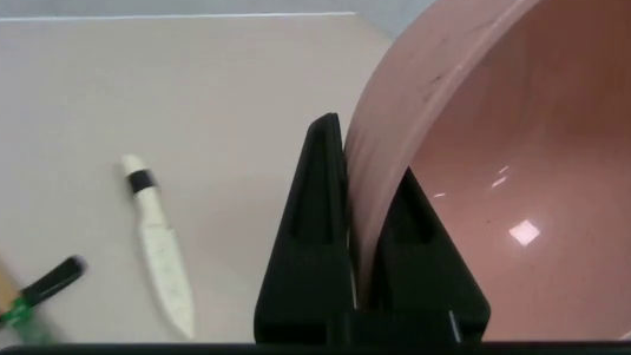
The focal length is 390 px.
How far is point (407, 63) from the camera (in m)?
0.091
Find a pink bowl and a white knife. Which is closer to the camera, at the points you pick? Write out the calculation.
Pink bowl: pixel (530, 100), depth: about 14.7 cm
White knife: pixel (163, 257), depth: about 33.4 cm
Comparison: 14.7 < 33.4
Closer: pink bowl
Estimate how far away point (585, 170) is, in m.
0.154
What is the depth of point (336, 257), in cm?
7.5
